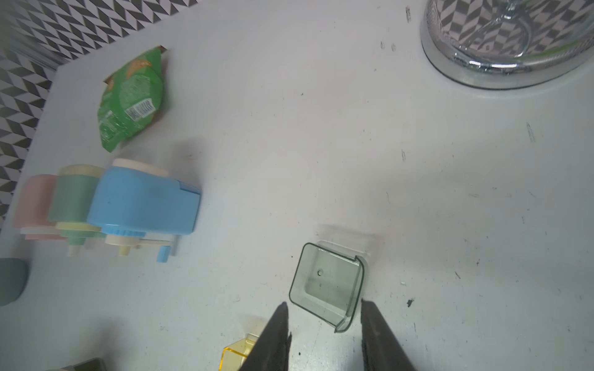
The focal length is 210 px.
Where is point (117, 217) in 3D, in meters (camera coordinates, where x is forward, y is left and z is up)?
(0.197, 0.182, -0.022)

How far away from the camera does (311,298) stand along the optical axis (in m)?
0.196

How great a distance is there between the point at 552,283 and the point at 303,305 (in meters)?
0.190

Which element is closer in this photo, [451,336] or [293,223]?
[451,336]

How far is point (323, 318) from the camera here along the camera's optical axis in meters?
0.189

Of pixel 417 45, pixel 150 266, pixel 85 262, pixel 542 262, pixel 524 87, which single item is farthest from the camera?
pixel 85 262

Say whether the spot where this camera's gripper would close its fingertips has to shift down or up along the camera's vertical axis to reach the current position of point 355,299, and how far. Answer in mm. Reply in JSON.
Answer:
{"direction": "down", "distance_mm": 37}

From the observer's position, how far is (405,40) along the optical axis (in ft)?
0.756

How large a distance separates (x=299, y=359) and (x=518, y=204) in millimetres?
222

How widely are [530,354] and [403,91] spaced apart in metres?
0.223

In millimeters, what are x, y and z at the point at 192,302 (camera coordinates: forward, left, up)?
(237, 132, -118)

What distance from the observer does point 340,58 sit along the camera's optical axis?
0.252m

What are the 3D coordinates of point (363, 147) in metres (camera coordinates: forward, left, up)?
(0.216, -0.058, 0.044)

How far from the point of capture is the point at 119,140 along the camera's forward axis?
1.097 ft

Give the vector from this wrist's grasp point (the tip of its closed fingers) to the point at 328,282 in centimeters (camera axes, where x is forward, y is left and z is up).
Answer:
(10.1, -1.4, -2.8)

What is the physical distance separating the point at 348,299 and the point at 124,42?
2.054 ft

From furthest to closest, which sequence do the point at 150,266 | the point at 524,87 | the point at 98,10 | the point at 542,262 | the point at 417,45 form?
1. the point at 98,10
2. the point at 150,266
3. the point at 417,45
4. the point at 524,87
5. the point at 542,262

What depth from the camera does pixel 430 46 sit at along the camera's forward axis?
0.686 ft

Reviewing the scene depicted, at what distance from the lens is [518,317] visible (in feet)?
0.491

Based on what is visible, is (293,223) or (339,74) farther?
(339,74)

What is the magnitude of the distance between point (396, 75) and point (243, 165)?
19.9 cm

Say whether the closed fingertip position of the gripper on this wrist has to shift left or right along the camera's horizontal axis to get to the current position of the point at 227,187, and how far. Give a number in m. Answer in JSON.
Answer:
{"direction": "left", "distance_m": 0.105}

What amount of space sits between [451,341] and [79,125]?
0.656 m

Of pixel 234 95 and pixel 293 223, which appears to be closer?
pixel 293 223

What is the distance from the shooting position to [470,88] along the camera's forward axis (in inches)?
7.61

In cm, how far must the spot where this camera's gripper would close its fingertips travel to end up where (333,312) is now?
10.6

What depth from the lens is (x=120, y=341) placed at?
0.255m
